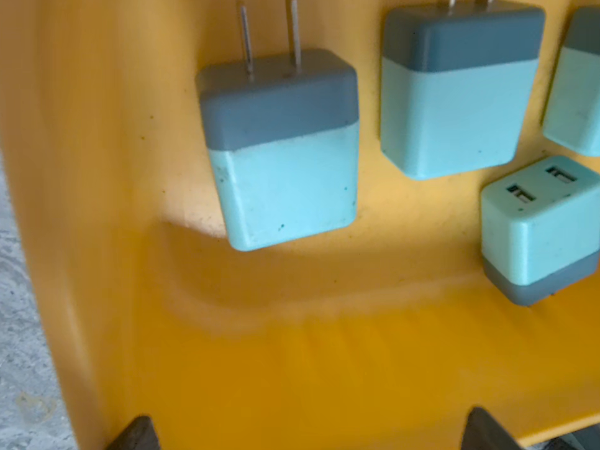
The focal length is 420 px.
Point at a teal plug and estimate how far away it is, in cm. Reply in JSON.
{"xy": [541, 207], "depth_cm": 15.6}
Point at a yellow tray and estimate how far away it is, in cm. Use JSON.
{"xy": [310, 360], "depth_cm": 15.5}
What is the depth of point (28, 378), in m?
0.151
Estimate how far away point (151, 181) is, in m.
0.127
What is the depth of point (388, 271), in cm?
17.7
